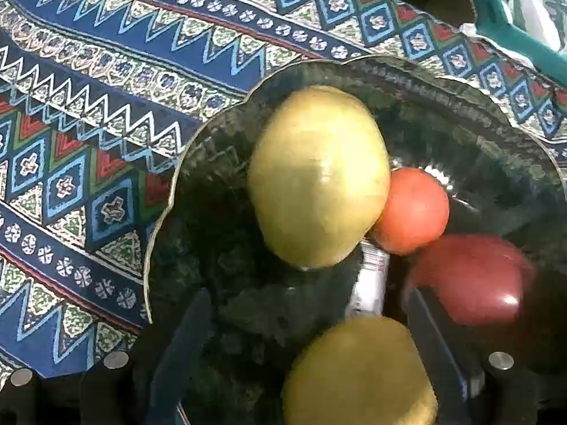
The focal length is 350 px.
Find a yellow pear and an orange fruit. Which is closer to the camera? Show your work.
Yellow pear: pixel (359, 402), depth ≈ 11.6 cm
Orange fruit: pixel (411, 212), depth ≈ 17.0 cm
Comparison: 11.6 < 17.0
Closer: yellow pear
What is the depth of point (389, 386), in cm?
12.0
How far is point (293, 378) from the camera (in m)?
0.136
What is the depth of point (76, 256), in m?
0.160
